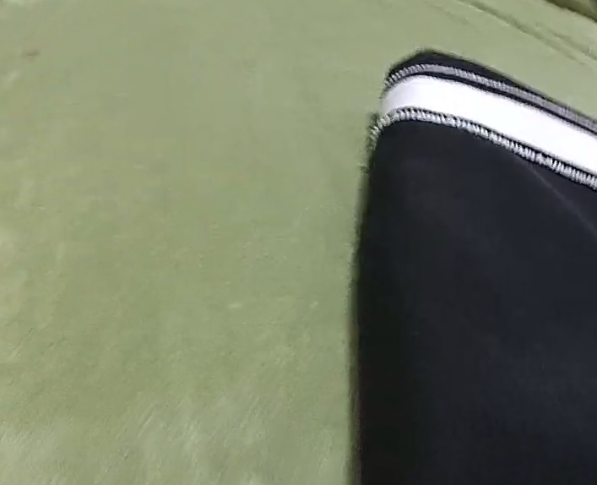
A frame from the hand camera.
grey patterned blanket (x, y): Grey patterned blanket not found
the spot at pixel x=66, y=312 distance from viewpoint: 0.151 metres
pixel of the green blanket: x=80, y=231
